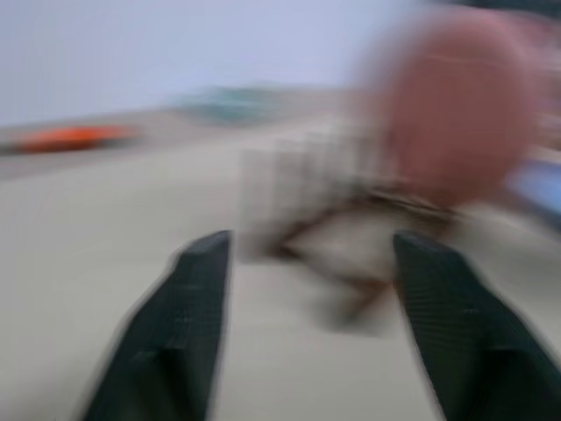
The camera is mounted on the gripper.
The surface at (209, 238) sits 3.7 inches from the camera.
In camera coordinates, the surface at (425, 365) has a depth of 3.2 inches.
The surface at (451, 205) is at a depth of 13.4 inches.
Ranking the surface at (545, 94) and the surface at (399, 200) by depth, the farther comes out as the surface at (399, 200).
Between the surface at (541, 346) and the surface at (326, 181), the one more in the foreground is the surface at (541, 346).
